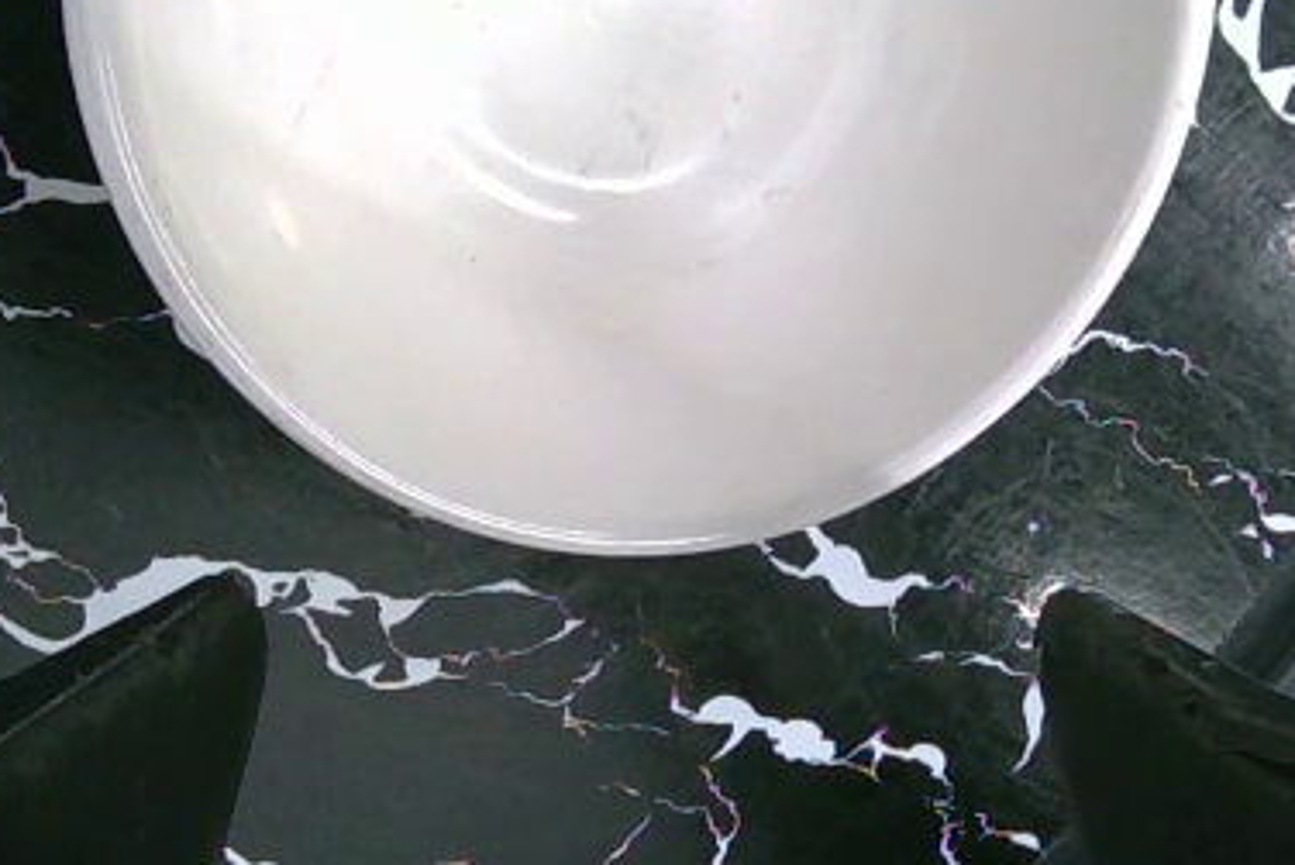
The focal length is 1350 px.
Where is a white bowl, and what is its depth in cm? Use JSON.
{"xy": [642, 29], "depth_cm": 17.8}
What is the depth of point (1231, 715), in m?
0.104
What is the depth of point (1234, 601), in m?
0.253
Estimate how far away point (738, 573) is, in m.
0.227
